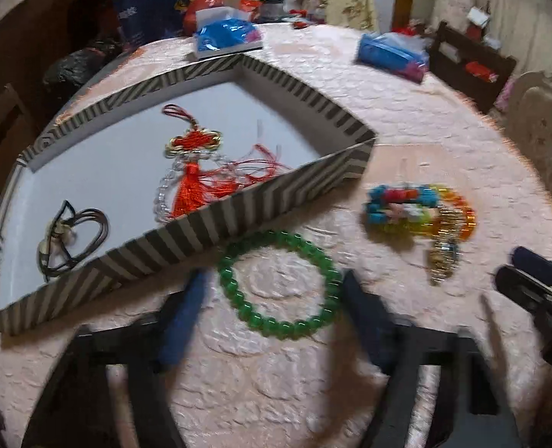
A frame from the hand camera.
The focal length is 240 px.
(1) Looking at this photo, what's the depth of the spot at pixel (360, 127), in cm? Format: JSON
Solution: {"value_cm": 14.6}
(2) Measure the spot at pixel (230, 197) to the spot at pixel (394, 129), straight line. Answer in cm. Format: JSON
Solution: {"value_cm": 19.6}
(3) How much farther from the viewer is the spot at pixel (347, 129) than the spot at pixel (230, 197), in cm? Format: JSON
Solution: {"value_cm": 5.2}
(4) How big is the depth gap between the spot at pixel (424, 42) and the spot at pixel (394, 129), in cm? Format: JSON
Solution: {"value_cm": 5.6}
(5) How far back is the spot at pixel (102, 203) relative to the spot at pixel (377, 302), as seen by the camera, in cm? Format: JSON
Solution: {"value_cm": 6.4}
